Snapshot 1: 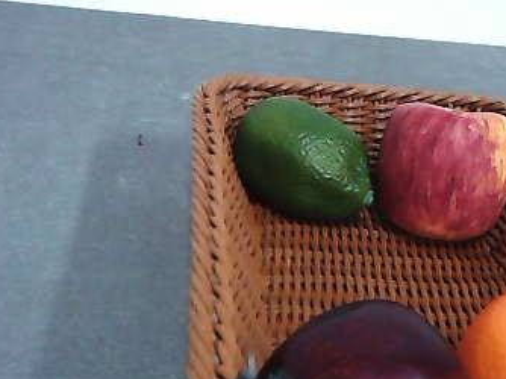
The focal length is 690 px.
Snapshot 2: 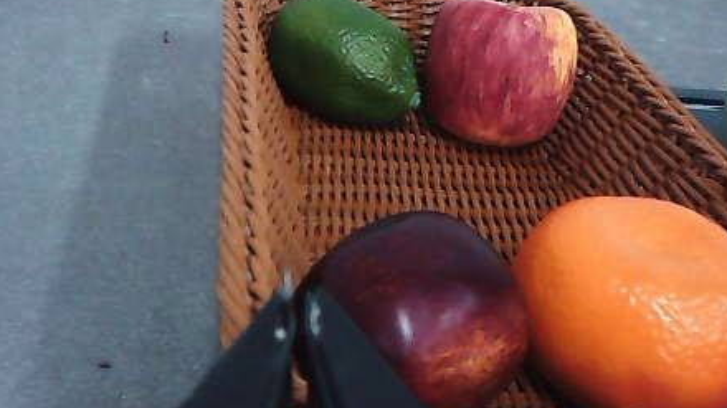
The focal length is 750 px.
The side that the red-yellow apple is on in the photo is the right.
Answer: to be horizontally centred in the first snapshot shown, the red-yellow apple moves left.
